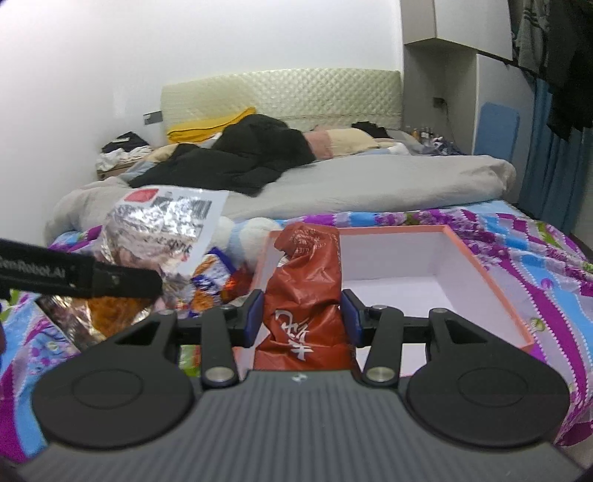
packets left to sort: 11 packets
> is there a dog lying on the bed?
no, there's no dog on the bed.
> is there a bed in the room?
yes, there's a bed with a padded headboard against the wall.
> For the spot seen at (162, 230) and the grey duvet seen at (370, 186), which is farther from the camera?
the grey duvet
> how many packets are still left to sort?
11 packets
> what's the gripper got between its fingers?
it has a shiny reddish-brown packet with white writing on it.
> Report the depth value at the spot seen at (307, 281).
14.3 cm
